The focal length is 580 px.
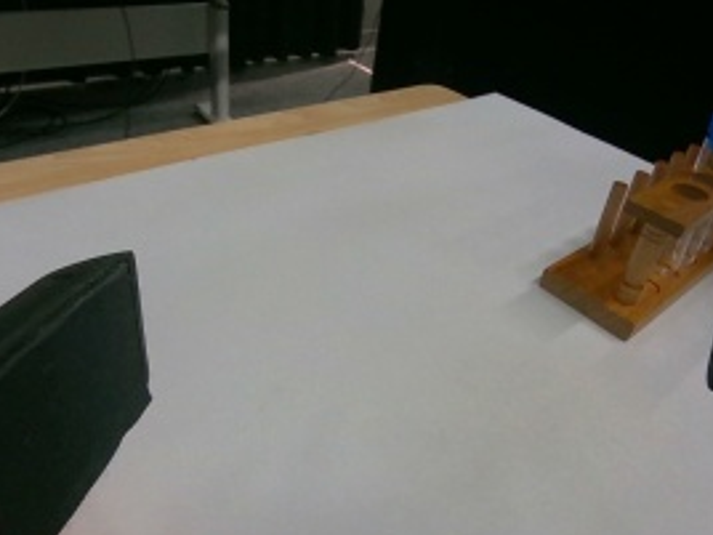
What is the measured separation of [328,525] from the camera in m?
0.24

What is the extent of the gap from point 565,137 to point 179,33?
1514 millimetres

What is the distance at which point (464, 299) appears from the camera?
0.37 metres

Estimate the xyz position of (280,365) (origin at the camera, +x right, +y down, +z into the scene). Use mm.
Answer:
(-40, 52, 307)

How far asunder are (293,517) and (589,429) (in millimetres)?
157

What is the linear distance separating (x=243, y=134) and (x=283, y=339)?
0.31 m

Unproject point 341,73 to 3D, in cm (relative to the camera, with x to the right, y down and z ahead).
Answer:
(-6.4, -86.8, 256.6)

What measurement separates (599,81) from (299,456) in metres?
1.06

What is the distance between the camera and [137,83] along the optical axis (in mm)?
2176

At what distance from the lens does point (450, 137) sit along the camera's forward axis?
0.58 m

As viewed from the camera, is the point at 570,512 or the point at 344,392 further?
the point at 344,392

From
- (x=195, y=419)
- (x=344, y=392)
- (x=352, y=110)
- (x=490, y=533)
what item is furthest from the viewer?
(x=352, y=110)

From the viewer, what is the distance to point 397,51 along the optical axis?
1.58m

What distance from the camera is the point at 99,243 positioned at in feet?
1.23

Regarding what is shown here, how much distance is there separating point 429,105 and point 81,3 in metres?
1.58

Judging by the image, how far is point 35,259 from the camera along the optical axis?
354 millimetres

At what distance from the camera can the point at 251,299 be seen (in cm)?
34.7

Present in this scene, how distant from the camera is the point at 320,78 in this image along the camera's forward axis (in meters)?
2.47

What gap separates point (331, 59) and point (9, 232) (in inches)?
99.68

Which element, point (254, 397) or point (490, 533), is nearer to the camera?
point (490, 533)

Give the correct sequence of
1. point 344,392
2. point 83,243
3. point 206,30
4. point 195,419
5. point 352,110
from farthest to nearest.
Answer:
point 206,30, point 352,110, point 83,243, point 344,392, point 195,419

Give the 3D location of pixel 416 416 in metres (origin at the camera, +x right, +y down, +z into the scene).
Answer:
(0.030, 0.074, 0.290)

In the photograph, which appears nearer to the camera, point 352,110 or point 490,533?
point 490,533
